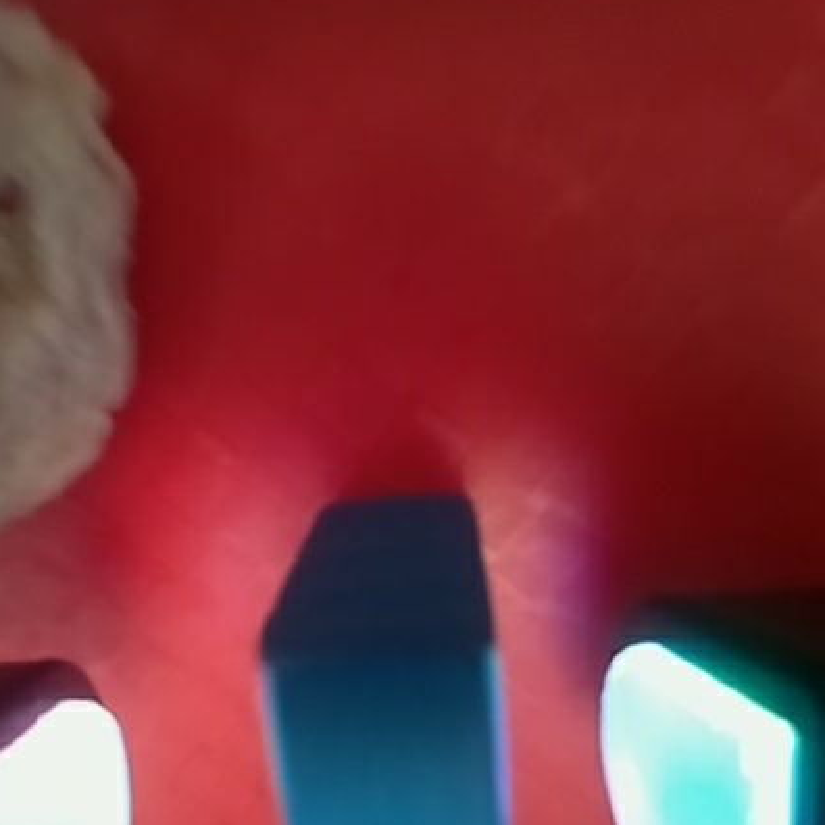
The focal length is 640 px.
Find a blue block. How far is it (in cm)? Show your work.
Position in the image: (383, 674)
Endpoints: (269, 710), (498, 693)
Size in pixels = √((498 − 269)² + (710 − 693)²) = 230 px
Actual size ≈ 1.4 cm
Distance from the camera = focal length × actual size / size in pixels = 640 × 1.4 / 230 = 3.9 cm
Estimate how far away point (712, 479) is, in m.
0.064
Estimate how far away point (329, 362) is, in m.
0.065
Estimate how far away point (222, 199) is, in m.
0.062
